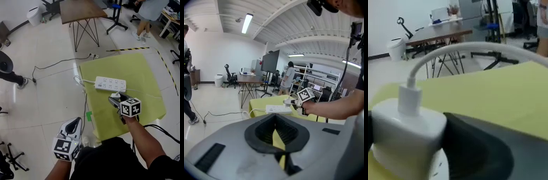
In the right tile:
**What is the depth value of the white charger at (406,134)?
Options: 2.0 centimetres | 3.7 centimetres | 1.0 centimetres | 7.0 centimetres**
7.0 centimetres

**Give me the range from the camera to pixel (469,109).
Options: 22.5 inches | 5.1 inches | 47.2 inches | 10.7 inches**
10.7 inches

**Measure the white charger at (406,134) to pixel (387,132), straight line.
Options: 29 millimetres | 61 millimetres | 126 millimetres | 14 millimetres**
14 millimetres

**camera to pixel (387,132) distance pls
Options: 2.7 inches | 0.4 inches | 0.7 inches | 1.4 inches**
2.7 inches

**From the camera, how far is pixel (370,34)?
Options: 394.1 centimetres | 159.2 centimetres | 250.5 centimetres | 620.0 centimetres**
250.5 centimetres

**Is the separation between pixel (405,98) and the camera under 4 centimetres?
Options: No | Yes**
No

